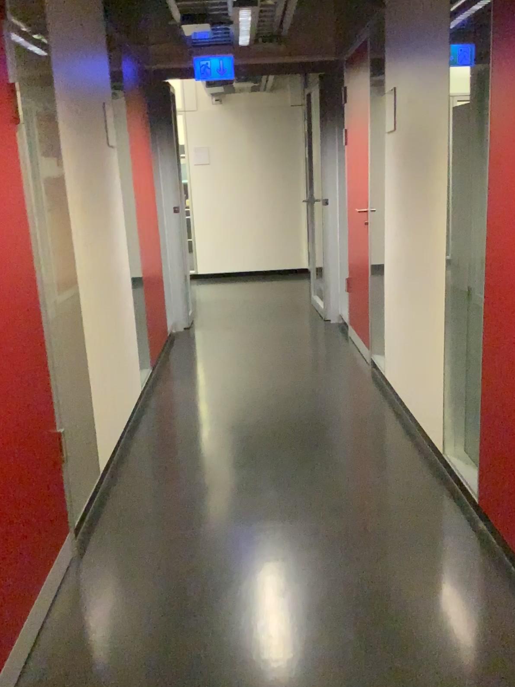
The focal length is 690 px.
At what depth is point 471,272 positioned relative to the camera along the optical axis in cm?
271

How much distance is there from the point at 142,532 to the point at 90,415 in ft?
1.79

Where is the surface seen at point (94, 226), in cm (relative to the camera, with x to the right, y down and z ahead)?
(-76, -54, 324)

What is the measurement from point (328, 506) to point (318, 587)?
1.88 feet

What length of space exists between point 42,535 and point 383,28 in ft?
10.0

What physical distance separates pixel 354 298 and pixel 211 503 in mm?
2473

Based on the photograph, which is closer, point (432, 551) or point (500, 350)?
point (500, 350)

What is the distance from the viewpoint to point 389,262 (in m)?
3.53

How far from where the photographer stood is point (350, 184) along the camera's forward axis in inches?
196

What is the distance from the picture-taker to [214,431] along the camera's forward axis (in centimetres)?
367

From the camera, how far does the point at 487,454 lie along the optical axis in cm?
230

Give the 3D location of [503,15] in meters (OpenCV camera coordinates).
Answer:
(0.72, -0.96, 2.04)

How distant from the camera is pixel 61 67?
278cm

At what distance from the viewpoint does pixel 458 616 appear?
2.05 meters

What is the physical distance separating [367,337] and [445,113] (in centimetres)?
211

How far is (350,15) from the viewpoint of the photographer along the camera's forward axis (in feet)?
14.2

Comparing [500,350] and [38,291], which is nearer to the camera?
[500,350]

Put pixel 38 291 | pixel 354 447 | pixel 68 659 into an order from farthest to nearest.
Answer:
1. pixel 354 447
2. pixel 38 291
3. pixel 68 659

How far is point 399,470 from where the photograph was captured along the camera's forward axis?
3.05 metres

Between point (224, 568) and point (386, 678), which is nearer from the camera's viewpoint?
point (386, 678)

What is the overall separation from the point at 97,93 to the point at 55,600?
2394 millimetres

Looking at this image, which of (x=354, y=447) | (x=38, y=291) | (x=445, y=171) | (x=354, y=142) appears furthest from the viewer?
(x=354, y=142)

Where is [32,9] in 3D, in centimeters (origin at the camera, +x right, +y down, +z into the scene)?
(-79, -118, 245)
